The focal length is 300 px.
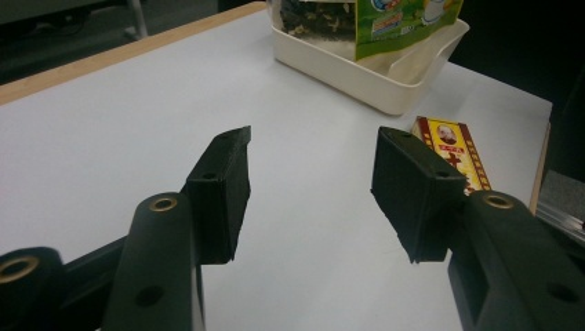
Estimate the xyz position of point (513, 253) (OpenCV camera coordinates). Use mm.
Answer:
(43, 17, 58)

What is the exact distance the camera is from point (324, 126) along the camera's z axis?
1.177 ft

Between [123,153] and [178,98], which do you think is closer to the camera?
[123,153]

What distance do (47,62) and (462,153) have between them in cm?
194.5

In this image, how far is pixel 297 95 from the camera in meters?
0.40

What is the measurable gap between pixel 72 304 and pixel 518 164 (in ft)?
1.39

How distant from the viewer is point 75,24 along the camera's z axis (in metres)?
1.80

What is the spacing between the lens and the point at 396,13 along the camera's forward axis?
339 mm

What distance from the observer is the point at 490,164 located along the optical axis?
13.54 inches

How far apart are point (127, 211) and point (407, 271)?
0.783ft

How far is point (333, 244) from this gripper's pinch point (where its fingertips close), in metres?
0.16

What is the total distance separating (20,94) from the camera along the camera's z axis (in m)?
0.35

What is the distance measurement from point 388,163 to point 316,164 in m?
0.21

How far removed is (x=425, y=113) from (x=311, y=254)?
265 mm

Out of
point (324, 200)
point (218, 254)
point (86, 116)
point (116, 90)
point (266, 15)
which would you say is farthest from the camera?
point (266, 15)

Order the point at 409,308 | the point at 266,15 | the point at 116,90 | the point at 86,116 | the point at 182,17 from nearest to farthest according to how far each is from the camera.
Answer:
the point at 409,308 → the point at 86,116 → the point at 116,90 → the point at 266,15 → the point at 182,17

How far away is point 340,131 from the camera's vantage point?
0.35 m

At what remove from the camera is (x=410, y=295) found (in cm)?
23.0

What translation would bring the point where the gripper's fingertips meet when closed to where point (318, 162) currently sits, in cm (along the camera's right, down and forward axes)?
(2.2, 0.1, 20.9)

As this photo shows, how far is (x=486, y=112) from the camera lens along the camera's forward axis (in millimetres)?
418

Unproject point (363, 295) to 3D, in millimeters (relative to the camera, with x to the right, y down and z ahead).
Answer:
(54, 98, 226)

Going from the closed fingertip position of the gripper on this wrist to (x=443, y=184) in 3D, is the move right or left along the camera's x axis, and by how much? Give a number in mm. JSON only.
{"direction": "right", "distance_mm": 34}

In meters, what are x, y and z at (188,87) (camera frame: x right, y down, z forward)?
(-0.133, -0.100, 0.382)

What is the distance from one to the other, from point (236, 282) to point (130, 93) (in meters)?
0.27

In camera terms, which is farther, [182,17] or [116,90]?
[182,17]

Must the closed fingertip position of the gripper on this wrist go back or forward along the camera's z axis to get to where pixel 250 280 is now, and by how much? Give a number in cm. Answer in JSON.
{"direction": "forward", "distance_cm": 11.7}

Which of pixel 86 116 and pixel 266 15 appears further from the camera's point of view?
pixel 266 15
